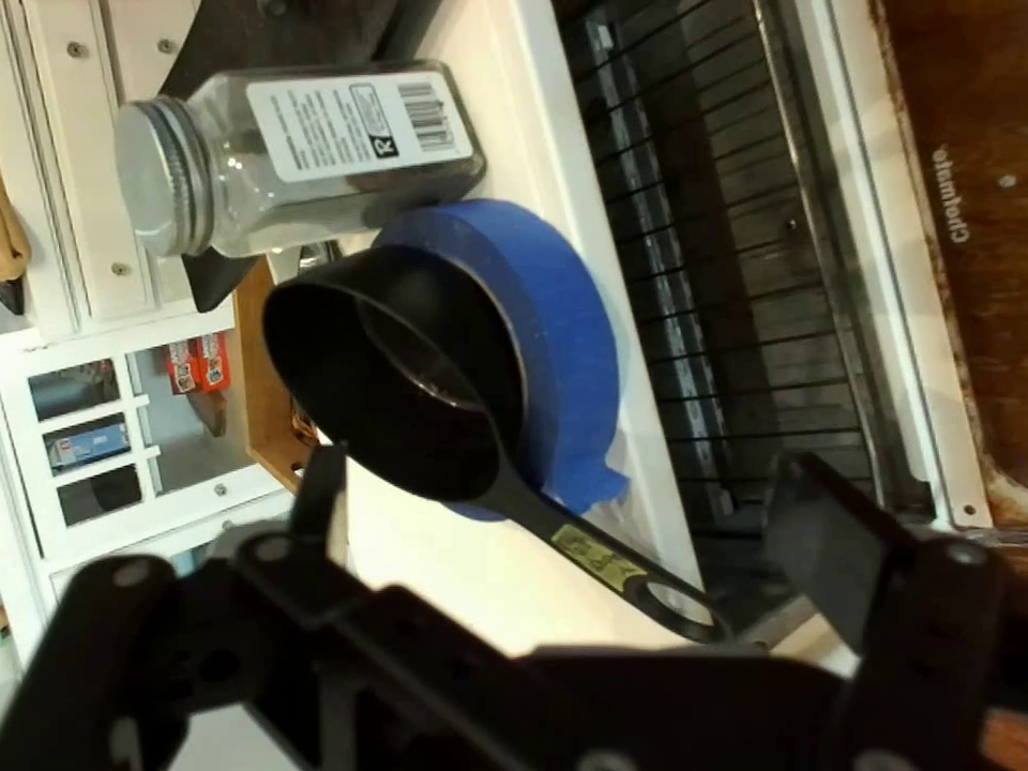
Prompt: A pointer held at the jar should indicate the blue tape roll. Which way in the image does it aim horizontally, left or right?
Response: right

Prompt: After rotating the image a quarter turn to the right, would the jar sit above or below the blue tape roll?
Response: above

